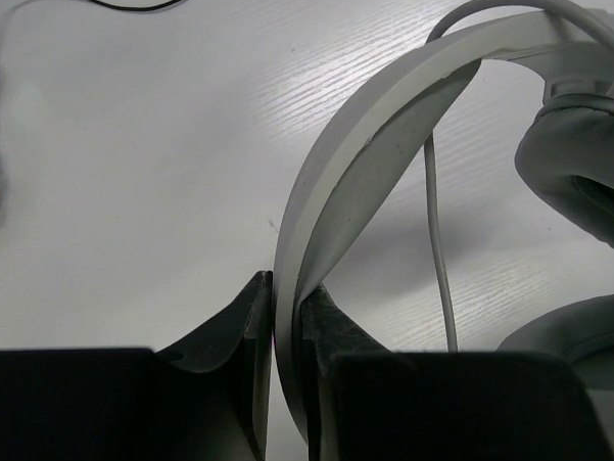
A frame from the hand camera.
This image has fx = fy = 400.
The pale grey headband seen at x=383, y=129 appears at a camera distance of 11.0cm.
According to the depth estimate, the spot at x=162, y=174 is 30.7cm from the camera.
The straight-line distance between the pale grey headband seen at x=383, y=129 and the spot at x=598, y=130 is 7.5cm.
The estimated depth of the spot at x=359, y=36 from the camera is 30.5cm.
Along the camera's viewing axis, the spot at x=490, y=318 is 30.9cm out.
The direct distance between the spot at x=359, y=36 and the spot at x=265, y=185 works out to 13.4cm.
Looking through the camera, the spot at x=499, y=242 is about 30.7cm away.
